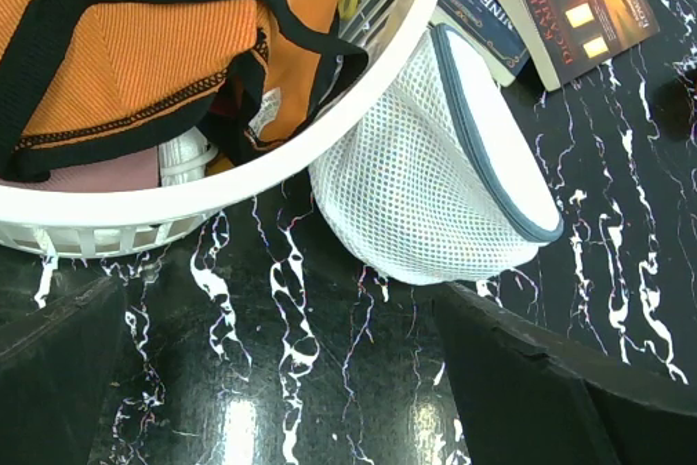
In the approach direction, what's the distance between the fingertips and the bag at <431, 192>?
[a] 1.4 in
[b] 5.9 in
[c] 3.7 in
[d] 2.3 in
b
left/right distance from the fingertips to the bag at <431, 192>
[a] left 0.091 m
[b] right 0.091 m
b
